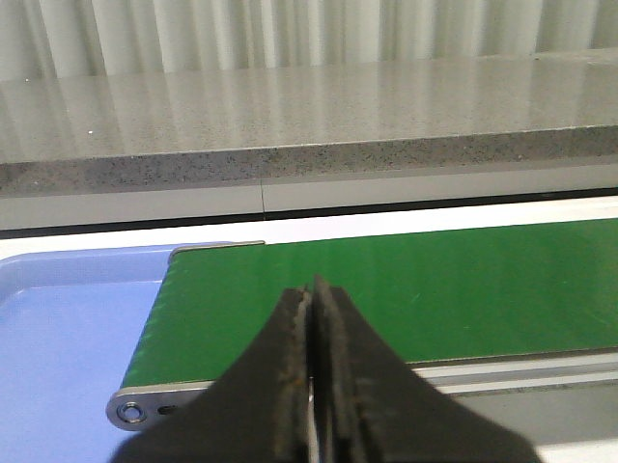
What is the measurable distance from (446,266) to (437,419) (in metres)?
0.303

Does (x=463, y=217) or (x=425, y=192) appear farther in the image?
(x=425, y=192)

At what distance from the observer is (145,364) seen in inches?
11.04

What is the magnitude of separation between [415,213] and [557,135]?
7.37 inches

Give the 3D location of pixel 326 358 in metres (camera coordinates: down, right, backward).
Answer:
(0.031, 0.004, -0.099)

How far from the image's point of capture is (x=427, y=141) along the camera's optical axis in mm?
558

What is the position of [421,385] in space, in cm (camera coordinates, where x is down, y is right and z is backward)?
(2.7, 1.7, -7.3)

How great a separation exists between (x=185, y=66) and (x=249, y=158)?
0.594m

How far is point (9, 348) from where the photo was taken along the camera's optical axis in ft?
1.300

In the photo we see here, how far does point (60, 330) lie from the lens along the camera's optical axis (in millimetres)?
416

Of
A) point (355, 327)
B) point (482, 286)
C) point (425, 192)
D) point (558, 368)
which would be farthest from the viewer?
point (425, 192)

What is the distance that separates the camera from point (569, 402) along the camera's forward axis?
285 mm

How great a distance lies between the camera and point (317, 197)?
59.8cm

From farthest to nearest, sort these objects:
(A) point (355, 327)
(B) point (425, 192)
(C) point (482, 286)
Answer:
(B) point (425, 192), (C) point (482, 286), (A) point (355, 327)

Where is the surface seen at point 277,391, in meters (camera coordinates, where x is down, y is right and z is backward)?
(0.027, -0.005, -0.071)

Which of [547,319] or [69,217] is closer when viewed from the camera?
[547,319]

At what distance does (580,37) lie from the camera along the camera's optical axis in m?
1.024

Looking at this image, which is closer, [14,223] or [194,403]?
[194,403]

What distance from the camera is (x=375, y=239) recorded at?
15.55 inches

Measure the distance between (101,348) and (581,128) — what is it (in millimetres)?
555

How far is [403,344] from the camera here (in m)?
0.281

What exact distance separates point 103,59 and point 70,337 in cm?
82.1

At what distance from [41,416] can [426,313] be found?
0.273 metres
